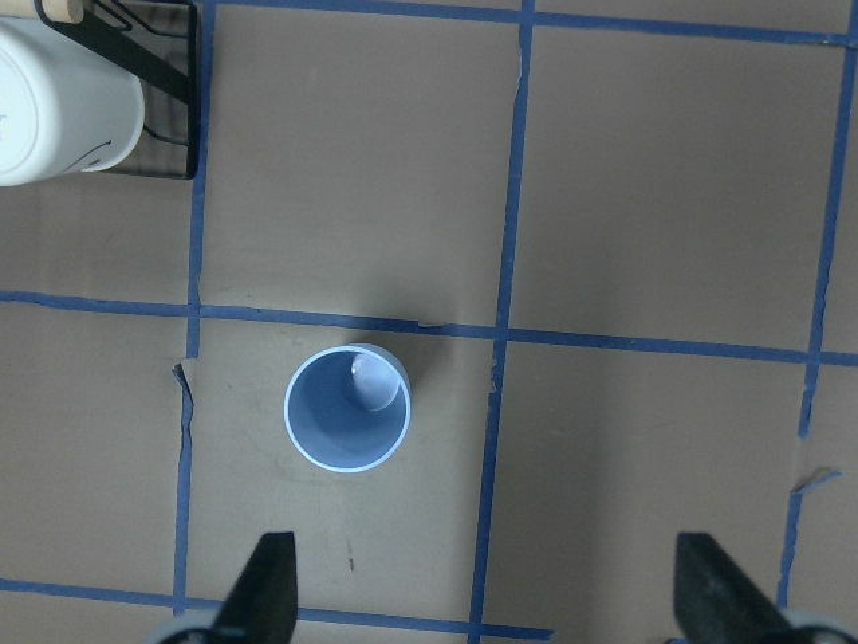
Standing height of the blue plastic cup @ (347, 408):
96 millimeters
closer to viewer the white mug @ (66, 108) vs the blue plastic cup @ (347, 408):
The white mug
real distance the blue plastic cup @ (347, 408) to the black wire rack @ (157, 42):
313 millimeters
